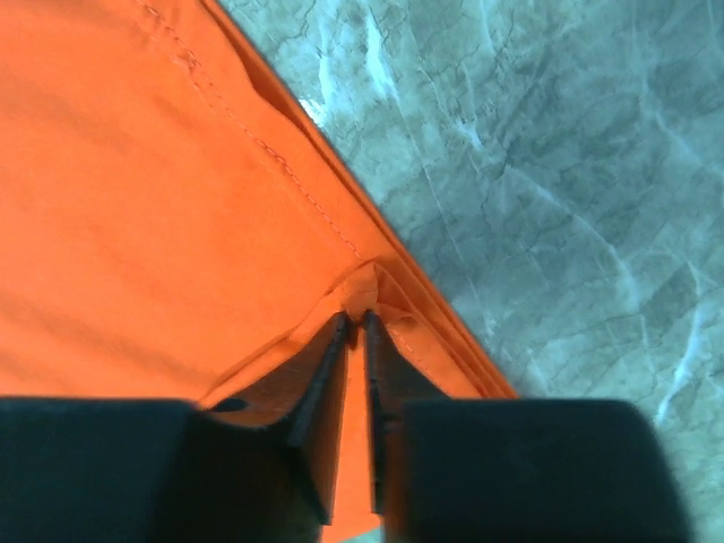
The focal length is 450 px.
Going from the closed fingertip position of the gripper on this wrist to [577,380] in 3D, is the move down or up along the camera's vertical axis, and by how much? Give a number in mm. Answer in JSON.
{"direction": "down", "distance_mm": 22}

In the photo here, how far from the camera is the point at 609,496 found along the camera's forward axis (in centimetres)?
3.0

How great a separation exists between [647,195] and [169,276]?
16.1 cm

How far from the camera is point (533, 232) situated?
0.14m

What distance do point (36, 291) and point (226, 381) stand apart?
83 millimetres

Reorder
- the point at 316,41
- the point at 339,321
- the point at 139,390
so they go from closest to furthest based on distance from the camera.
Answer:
the point at 316,41, the point at 339,321, the point at 139,390

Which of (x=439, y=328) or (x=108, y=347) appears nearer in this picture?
(x=439, y=328)

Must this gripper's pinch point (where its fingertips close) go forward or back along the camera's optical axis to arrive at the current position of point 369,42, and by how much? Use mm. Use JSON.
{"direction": "back", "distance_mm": 26}

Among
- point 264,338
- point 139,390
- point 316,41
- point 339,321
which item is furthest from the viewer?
point 139,390

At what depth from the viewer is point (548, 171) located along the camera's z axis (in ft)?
0.43

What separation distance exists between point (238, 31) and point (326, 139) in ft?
0.13

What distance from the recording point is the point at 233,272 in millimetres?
159

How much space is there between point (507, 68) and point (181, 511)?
4.86 inches

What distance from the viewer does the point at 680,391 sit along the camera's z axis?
0.16 metres

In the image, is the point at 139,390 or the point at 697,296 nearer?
the point at 697,296

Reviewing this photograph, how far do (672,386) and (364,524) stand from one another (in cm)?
14.0

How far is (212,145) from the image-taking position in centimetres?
14.0

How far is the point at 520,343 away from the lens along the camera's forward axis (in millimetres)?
158

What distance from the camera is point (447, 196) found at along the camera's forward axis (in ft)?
0.46

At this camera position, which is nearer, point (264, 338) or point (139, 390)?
point (264, 338)

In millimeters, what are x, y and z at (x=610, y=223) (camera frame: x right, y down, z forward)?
(73, -14, 134)

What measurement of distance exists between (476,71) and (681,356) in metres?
0.12

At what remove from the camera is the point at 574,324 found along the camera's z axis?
0.15m

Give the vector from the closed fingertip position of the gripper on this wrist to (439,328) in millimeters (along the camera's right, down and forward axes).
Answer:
(30, 3, 9)

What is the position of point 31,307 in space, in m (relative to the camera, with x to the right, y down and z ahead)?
(-0.138, 0.015, 0.179)

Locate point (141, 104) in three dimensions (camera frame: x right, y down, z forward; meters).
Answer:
(-0.072, -0.052, 0.138)

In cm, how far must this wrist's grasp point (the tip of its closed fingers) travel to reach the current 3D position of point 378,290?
1.4
